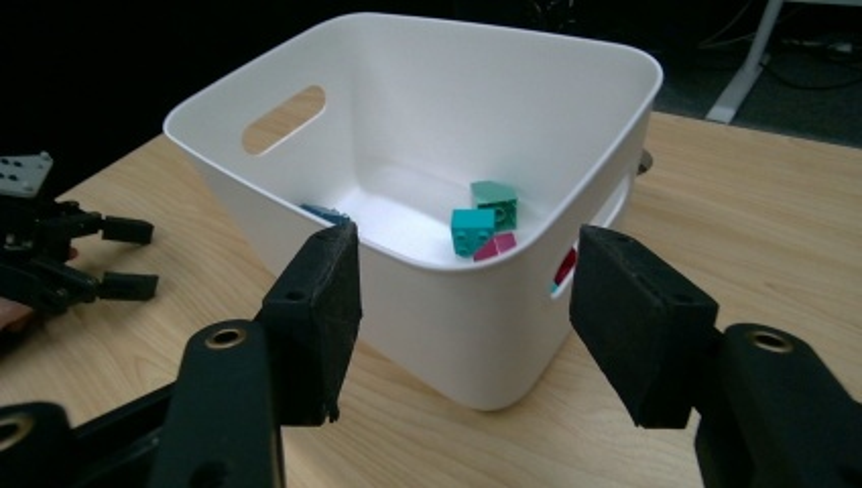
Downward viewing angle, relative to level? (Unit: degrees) 46 deg
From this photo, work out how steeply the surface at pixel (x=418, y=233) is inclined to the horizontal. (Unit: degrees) 2 deg
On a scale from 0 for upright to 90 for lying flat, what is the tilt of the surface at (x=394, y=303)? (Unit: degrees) 3 deg
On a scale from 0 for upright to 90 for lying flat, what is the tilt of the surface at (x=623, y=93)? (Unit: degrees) 6 deg
